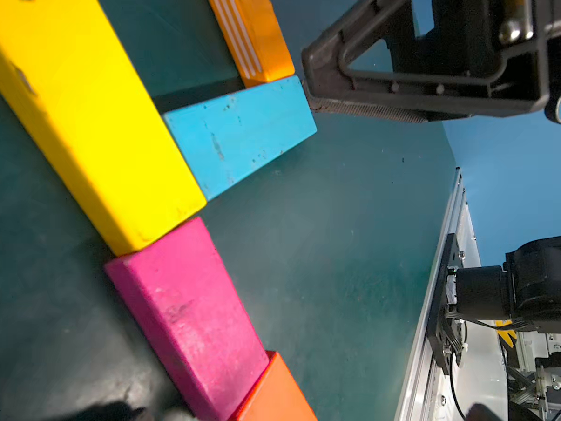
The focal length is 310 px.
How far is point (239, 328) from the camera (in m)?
0.11
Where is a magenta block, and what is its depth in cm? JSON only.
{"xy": [173, 281], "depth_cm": 9.4}
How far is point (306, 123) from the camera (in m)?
0.16
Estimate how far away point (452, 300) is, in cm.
40.2
